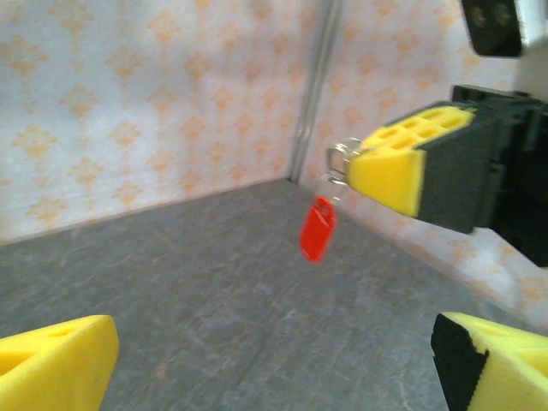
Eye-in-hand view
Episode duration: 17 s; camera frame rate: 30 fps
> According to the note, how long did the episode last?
The episode lasted 17 seconds.
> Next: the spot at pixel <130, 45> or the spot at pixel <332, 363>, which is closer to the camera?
the spot at pixel <332, 363>
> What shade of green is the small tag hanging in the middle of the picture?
It's red, not green.
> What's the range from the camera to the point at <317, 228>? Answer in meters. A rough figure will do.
about 0.20 m
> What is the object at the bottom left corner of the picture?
A yellow gripper finger.
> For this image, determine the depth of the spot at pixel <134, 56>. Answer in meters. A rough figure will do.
about 0.57 m
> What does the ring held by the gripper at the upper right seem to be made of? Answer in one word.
Metal
